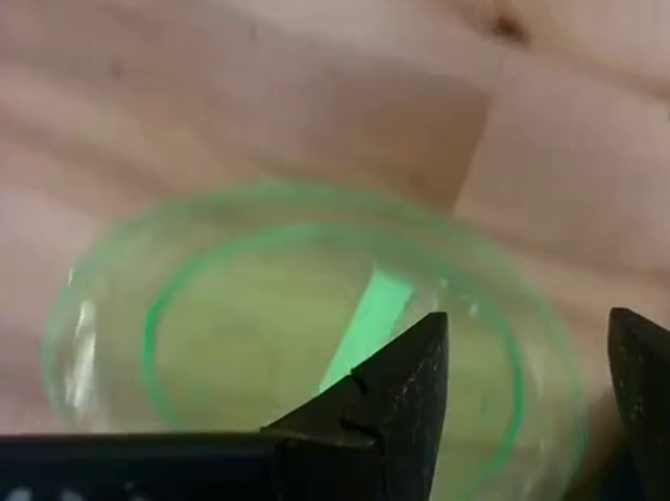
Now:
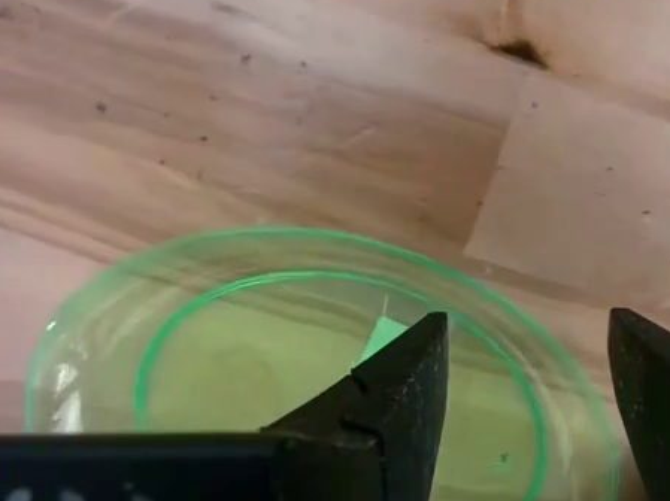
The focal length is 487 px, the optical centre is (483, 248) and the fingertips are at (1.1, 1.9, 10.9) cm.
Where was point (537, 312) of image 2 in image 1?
[521, 268]
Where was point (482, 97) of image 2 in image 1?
[470, 71]
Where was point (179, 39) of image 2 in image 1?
[192, 8]
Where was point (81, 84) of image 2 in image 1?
[94, 46]
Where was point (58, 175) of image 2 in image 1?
[73, 135]
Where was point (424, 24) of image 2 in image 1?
[419, 3]
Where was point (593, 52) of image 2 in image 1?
[568, 33]
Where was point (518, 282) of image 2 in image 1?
[503, 239]
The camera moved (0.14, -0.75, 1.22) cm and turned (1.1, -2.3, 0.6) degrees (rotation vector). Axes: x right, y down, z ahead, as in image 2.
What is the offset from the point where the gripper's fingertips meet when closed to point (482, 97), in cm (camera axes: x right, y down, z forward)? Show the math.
Same point in image 1: (470, 71)
Lens distortion: small
Corrected for the turn = (470, 71) rotated by (-1.1, 2.3, -0.6) degrees = (488, 82)
Shift in y = 82 − 97 = -15 px
Pixels from centre = 82 − 248 = -166 px
Depth = (focal length × move down − pixels from centre × move ahead) / shift = (487 × (-0.75) − (-166) × 1.22) / (-15) = (-365.25 − (-202.52)) / (-15) = -162.73 / (-15) = 10.8 cm
Right of the camera = (x − centre x) × depth / focal length = (482 − 483) × 10.8 / 487 = 0.0 cm
Down from the camera = (y − centre y) × depth / focal length = (97 − 248) × 10.8 / 487 = -3.3 cm
Offset = (right, down, depth) − fingertips = (0.0, -3.3, 10.8) − (1.1, 1.9, 10.9) = (-1.1, -5.2, -0.1) cm
Between the fingers? no
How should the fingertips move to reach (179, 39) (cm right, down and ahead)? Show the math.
Same point in image 1: (192, 8)
Lens distortion: small
Corrected for the turn = (192, 8) rotated by (-1.1, 2.3, -0.6) degrees = (218, 28)
Shift in x = 218 − 179 = 39 px
Pixels from centre = 218 − 483 = -265 px
Depth = (focal length × move right − pixels from centre × move ahead) / shift = (487 × 0.14 − (-265) × 1.22) / 39 = (68.18 − (-323.3)) / 39 = 391.48 / 39 = 10.0 cm
Right of the camera = (x − centre x) × depth / focal length = (179 − 483) × 10.0 / 487 = -6.2 cm
Down from the camera = (y − centre y) × depth / focal length = (39 − 248) × 10.0 / 487 = -4.3 cm
Offset = (right, down, depth) − fingertips = (-6.2, -4.3, 10.0) − (1.1, 1.9, 10.9) = (-7.3, -6.2, -0.9) cm
Between the fingers? no
